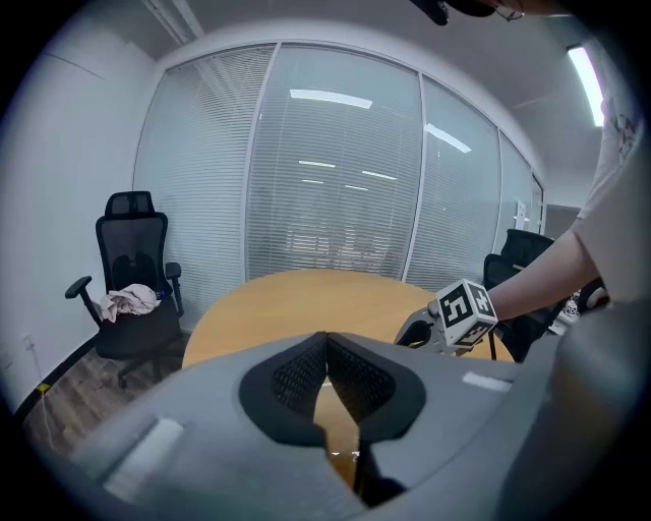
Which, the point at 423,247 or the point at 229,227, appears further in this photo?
the point at 423,247

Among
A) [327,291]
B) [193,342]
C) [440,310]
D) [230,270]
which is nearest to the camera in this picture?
[440,310]

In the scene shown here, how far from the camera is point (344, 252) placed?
989mm

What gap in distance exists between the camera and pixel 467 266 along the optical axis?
111.6cm

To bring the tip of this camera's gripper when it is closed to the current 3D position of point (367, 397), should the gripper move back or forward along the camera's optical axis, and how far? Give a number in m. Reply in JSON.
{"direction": "back", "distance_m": 0.046}

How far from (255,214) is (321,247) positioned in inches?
18.37

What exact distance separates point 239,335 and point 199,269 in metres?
0.934

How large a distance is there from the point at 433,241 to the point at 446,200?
332 millimetres

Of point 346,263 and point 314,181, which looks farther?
point 346,263

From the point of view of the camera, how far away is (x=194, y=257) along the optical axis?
90.7cm

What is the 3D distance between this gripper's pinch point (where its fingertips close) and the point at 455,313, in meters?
0.192

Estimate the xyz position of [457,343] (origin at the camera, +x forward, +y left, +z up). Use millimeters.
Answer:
(164, -192, -124)

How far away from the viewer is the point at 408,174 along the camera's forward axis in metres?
0.890

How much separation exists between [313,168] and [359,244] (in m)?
0.558

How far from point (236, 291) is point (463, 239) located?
63.94 inches

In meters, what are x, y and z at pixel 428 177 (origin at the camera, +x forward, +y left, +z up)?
(0.897, -0.739, 0.577)

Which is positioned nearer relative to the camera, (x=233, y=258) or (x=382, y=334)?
(x=382, y=334)

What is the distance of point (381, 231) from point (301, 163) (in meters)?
0.667

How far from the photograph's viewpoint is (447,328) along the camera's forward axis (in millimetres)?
179

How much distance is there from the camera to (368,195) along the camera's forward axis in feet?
2.991

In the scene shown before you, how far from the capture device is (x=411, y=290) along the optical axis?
72.8cm

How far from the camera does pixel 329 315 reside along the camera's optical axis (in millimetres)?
458

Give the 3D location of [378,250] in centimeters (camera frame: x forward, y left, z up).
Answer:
(100.6, -36.5, 5.1)

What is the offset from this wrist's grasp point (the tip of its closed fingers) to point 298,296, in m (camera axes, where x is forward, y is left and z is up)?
(0.445, 0.106, -0.089)

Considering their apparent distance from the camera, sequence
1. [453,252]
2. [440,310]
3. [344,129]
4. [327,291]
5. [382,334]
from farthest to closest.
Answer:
[453,252]
[344,129]
[327,291]
[382,334]
[440,310]

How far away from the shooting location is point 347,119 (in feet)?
2.548

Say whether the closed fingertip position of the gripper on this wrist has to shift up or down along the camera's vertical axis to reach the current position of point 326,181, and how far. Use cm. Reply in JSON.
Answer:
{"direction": "up", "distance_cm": 51.9}
